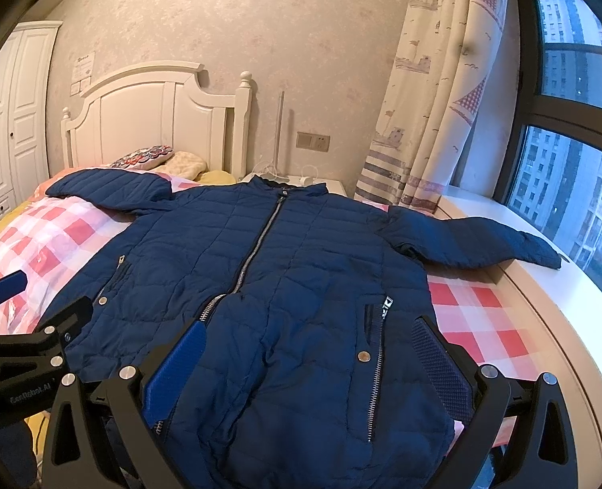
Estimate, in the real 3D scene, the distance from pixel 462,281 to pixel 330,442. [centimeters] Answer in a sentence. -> A straight line from pixel 462,281 to pixel 330,442 would be 37.6 centimeters long.
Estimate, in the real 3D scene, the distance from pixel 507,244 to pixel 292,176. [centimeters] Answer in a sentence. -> A straight line from pixel 507,244 to pixel 292,176 would be 111.5 centimeters long.
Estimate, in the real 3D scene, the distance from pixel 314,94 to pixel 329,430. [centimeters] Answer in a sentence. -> A straight line from pixel 314,94 to pixel 329,430 would be 132.4 centimeters long.
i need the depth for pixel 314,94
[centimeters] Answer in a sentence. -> Pixel 314,94 lies at roughly 110.8 centimeters from the camera.
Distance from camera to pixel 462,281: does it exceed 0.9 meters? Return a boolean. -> False
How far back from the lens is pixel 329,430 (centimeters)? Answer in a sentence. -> Relative to the camera, pixel 329,430 sits at a depth of 15.5 centimeters.
